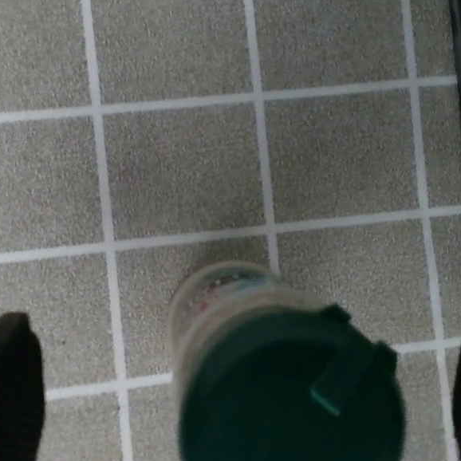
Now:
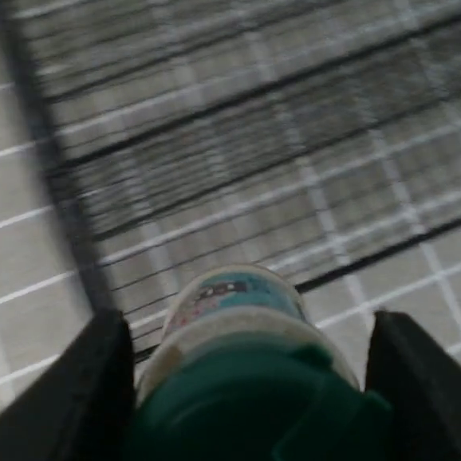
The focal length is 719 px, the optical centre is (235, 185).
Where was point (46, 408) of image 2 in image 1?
on the gripper
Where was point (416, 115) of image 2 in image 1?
out of view
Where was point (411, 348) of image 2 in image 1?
on the gripper
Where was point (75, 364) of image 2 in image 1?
on the gripper
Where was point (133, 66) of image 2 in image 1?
out of view
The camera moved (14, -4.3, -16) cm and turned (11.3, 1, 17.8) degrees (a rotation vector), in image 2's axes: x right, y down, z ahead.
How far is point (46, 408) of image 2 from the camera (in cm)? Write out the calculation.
In image 1: it moves with the camera, so can't triangulate
Depth by eye ≈ 8.4 cm
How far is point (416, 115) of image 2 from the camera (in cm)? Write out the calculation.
In image 1: out of view, so can't triangulate
Depth by eye ≈ 45.0 cm
